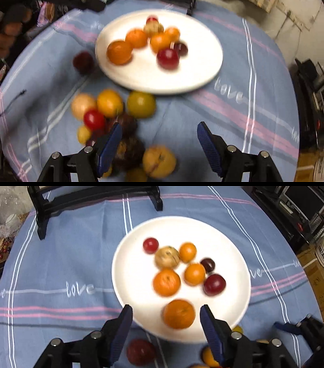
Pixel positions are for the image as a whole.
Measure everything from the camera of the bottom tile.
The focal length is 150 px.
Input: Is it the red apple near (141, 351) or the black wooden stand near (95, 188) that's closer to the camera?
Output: The red apple sits closer.
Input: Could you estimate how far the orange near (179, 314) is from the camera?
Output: Approximately 19.0 cm.
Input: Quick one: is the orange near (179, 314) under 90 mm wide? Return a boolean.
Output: True
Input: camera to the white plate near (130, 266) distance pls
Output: The depth is 25.0 cm.
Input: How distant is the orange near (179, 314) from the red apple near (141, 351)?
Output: Around 7.3 cm.
